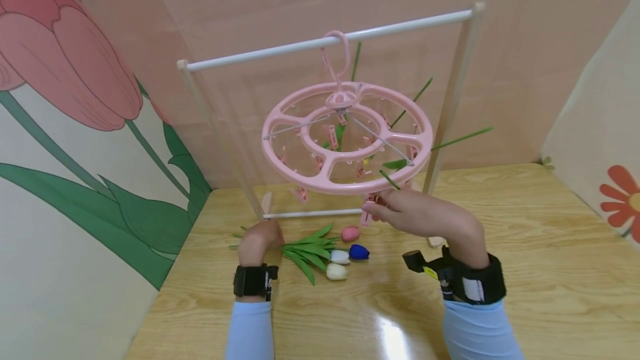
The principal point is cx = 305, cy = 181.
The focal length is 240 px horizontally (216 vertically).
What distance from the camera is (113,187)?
0.487m

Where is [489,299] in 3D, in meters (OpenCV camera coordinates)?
(0.209, 0.148, 0.269)

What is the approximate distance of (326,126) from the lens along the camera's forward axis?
50.2cm

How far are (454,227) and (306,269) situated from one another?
35.2 cm

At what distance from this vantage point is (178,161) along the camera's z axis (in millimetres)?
686

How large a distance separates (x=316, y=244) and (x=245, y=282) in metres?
0.199

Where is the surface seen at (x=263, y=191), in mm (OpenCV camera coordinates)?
(-138, 38, 780)

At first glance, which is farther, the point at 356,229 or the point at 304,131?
the point at 356,229

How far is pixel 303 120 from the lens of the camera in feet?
1.463

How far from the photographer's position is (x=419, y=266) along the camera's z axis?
32.4 cm

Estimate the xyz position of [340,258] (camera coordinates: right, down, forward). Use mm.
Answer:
(78, 188, 520)

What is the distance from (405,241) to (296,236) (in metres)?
0.270

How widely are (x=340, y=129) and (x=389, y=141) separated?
0.645ft

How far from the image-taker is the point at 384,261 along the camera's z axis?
51.9 centimetres

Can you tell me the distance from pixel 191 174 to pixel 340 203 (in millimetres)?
469

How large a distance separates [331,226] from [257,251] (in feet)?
0.799

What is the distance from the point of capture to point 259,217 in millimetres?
662

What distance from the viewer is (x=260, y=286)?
0.413 meters

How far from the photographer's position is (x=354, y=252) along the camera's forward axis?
20.85 inches
